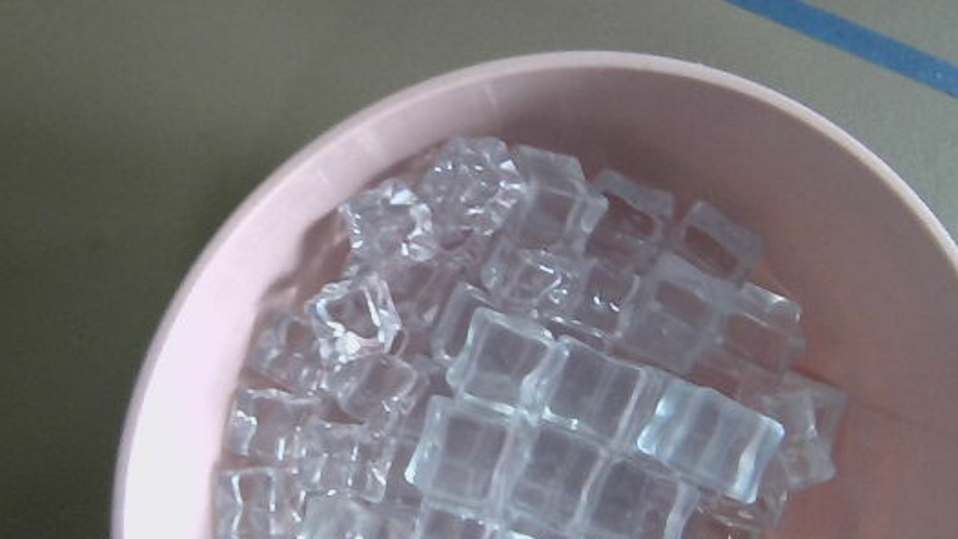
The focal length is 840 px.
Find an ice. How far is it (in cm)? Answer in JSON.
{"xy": [705, 436], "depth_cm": 20.0}
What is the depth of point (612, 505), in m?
0.224
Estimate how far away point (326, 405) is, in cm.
22.7
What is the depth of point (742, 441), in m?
0.195
